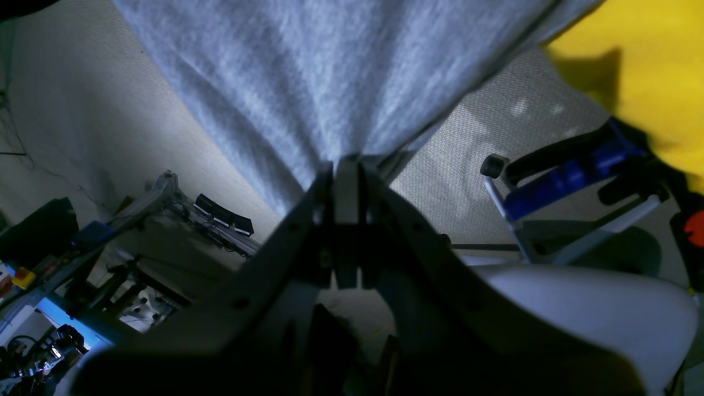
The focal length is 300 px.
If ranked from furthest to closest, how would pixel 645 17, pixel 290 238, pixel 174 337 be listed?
pixel 645 17 → pixel 290 238 → pixel 174 337

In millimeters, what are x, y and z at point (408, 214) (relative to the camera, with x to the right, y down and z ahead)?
(16, 5, 87)

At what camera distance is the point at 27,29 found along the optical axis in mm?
917

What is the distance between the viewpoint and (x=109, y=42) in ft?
2.74

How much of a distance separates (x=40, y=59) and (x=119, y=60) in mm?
381

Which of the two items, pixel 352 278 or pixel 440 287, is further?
pixel 352 278

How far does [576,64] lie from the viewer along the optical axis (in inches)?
5.31

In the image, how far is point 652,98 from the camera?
0.13 meters

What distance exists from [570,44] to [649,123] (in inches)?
2.14

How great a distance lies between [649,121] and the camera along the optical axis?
13.6 cm

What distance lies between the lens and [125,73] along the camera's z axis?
2.875 feet

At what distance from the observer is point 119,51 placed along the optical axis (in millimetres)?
843

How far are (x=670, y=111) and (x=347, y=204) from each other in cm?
15.1

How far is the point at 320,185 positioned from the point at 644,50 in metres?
0.14

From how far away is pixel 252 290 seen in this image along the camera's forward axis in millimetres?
62

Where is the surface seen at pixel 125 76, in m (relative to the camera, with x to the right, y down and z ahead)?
(-0.672, -0.360, 0.884)

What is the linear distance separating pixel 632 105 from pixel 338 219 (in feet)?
0.48

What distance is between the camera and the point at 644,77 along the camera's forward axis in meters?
0.13

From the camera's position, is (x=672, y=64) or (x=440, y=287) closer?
(x=440, y=287)

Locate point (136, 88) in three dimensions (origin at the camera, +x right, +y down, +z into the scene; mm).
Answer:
(-645, -327, 893)

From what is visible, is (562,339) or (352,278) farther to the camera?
(352,278)

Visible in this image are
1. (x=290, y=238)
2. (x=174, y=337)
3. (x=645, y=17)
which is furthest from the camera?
(x=645, y=17)

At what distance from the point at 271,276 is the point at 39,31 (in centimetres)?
136.8
